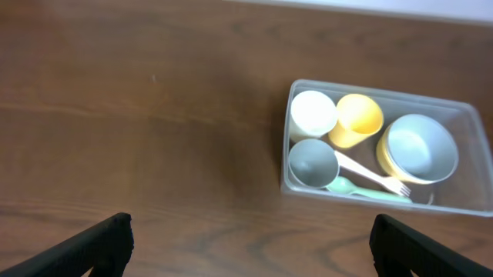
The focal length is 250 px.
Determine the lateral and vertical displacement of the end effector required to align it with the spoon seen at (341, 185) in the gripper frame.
16.4 centimetres right, 19.4 centimetres down
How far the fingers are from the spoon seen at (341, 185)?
approx. 38.2 centimetres
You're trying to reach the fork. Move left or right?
right
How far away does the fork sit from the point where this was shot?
approx. 44.9 centimetres
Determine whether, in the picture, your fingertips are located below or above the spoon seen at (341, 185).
below
